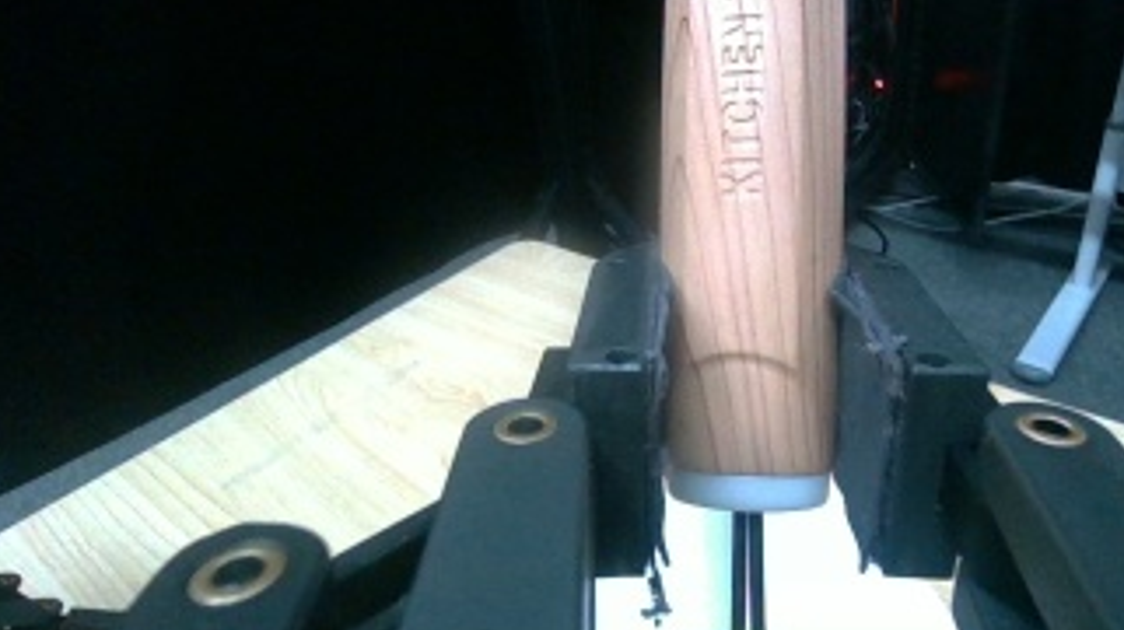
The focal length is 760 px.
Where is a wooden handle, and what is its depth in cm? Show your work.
Pixel: (754, 5)
Endpoints: (663, 183), (842, 183)
Apparent size = 842 - 663 = 179 px
True size ≈ 2.3 cm
Depth = focal length · true size / apparent size = 760 · 2.3 / 179 = 9.8 cm
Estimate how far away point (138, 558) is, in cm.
42.0
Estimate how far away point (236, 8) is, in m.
1.115
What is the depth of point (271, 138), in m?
1.238
